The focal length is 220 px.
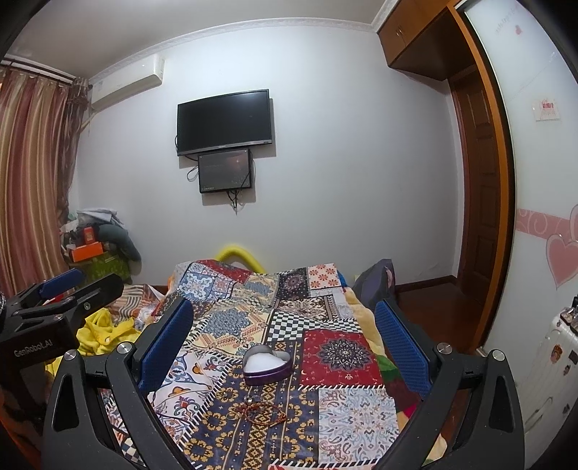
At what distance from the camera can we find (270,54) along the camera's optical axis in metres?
1.372

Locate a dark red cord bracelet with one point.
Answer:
(262, 411)

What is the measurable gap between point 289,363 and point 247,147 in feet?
4.791

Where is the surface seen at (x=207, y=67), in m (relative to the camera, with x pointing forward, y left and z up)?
(1.390, 0.628, 1.449)

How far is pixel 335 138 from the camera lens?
1.523 metres

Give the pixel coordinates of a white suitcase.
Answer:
[549,362]

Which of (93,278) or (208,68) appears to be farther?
(208,68)

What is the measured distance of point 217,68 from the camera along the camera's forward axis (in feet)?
4.580

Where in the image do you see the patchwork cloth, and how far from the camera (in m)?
(347,415), 0.252 m

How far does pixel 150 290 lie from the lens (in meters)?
1.093

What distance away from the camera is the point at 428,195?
62.98 inches

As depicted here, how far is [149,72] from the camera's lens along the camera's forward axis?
4.109ft

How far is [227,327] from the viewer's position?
0.540 metres

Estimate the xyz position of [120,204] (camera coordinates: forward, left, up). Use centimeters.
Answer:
(161.2, 145.4, 30.9)

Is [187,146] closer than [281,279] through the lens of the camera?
No

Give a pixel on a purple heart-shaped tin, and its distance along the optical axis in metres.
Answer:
(267,364), 0.390 metres

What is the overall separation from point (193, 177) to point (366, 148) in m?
1.354

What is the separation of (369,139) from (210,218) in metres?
1.379

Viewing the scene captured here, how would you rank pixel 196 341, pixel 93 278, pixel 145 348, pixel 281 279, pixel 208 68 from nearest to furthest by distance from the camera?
pixel 145 348 < pixel 196 341 < pixel 281 279 < pixel 93 278 < pixel 208 68

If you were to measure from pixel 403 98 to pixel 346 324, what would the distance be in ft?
6.179

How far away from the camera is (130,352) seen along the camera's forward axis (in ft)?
0.214
